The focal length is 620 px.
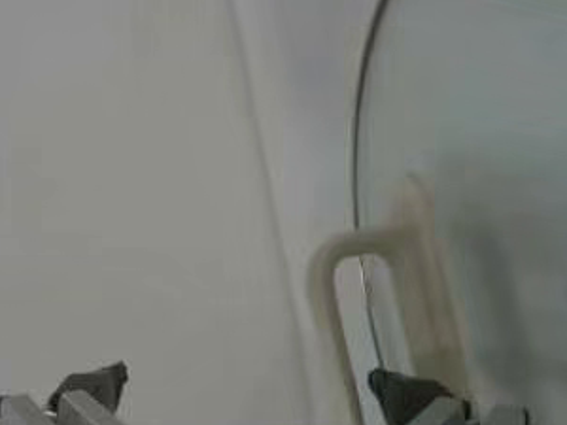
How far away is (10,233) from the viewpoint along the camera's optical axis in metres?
0.584

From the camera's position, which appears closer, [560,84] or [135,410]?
[560,84]

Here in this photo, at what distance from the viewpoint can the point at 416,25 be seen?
274mm

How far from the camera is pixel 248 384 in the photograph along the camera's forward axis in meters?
0.620

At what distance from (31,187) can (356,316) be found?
35.0 cm

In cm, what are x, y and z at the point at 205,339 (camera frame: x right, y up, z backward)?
(-7.9, -12.6, -61.4)

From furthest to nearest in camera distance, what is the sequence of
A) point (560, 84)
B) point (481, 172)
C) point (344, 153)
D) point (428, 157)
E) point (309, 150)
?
1. point (309, 150)
2. point (344, 153)
3. point (428, 157)
4. point (481, 172)
5. point (560, 84)

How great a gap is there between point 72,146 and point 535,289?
0.483 m

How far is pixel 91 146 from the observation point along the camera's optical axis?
1.978ft

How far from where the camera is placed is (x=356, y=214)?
392mm

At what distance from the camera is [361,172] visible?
0.367 metres

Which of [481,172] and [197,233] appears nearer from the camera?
[481,172]

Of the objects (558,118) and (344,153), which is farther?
(344,153)

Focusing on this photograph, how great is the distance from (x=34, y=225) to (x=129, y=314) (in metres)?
0.127

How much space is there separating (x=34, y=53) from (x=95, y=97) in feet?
0.239

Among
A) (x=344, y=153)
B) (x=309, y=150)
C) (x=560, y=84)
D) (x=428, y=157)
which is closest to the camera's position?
(x=560, y=84)

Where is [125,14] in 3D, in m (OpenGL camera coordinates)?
(-0.159, 0.199, -0.616)

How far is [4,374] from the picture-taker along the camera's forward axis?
0.577 meters

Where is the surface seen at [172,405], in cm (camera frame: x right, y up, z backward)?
(-11.0, -19.1, -60.6)

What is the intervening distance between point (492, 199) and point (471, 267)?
37 millimetres

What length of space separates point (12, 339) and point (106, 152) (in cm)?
20.5

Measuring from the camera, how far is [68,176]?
0.597m

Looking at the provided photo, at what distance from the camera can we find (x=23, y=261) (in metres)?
0.585
